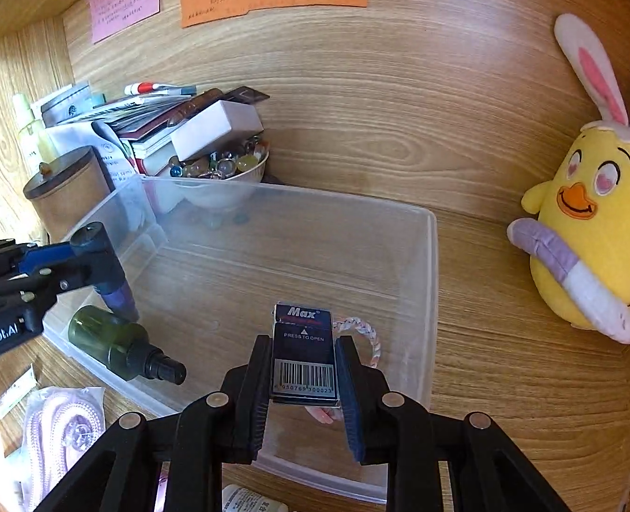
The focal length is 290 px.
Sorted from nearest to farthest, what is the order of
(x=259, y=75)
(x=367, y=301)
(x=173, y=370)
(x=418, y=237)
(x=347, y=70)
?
(x=173, y=370) < (x=418, y=237) < (x=367, y=301) < (x=347, y=70) < (x=259, y=75)

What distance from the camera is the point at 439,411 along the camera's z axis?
5.89 inches

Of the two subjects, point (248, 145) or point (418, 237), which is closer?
point (418, 237)

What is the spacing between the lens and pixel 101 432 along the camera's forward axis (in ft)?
0.37

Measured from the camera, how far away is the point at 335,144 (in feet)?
0.97

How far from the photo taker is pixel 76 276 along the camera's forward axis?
120 mm

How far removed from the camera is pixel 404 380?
16.6 cm

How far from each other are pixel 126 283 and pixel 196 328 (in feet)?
0.20

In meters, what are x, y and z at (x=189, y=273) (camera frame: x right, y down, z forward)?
(-0.110, 0.015, 0.238)

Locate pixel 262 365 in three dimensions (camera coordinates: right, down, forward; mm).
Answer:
(-17, 35, 88)

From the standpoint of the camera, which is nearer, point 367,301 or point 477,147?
point 367,301

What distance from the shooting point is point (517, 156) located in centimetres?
23.4

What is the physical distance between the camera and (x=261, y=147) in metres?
0.28

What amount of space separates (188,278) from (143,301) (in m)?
0.05

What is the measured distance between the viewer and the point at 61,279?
110 mm

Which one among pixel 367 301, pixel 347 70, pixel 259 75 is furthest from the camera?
pixel 259 75

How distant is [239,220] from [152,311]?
0.415 feet

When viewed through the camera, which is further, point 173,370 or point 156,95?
point 156,95

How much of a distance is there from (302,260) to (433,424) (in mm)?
188

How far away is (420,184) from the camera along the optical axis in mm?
297

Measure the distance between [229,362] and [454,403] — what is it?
15.1cm

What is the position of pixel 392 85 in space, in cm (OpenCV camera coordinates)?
(7.6, -16.5, 23.7)

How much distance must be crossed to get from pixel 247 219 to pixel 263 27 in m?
0.21
